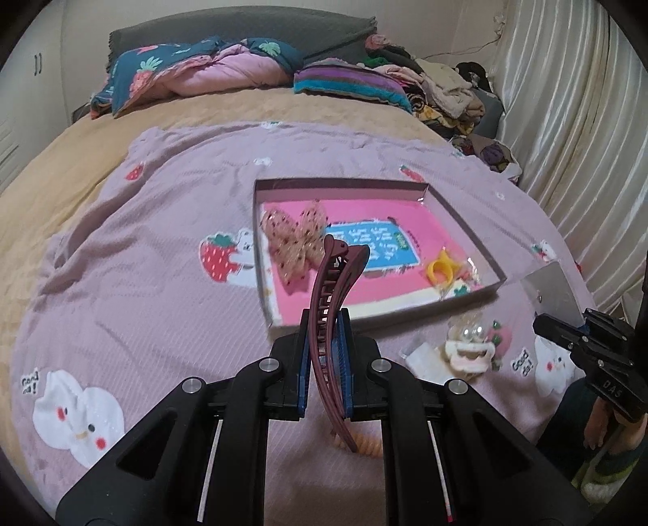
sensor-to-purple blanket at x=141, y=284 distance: 8.8 inches
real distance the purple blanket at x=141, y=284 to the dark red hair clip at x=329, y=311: 9.4 inches
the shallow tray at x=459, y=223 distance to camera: 13.8 inches
